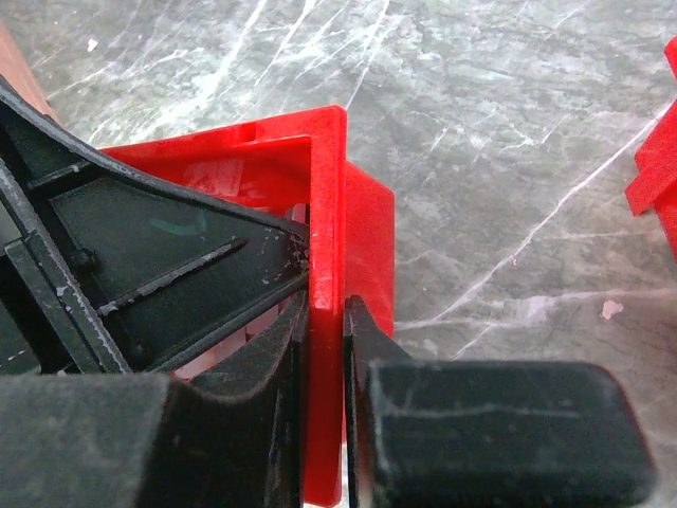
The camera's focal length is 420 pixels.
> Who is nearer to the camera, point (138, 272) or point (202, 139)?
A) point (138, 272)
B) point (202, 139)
A
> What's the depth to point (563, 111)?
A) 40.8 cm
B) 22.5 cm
B
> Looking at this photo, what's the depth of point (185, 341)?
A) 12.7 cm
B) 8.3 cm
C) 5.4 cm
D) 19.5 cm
A
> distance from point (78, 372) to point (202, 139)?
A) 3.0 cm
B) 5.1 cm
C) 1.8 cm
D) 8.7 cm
D
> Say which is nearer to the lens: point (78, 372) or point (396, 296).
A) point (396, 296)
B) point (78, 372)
B
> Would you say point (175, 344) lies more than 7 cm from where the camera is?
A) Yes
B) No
A
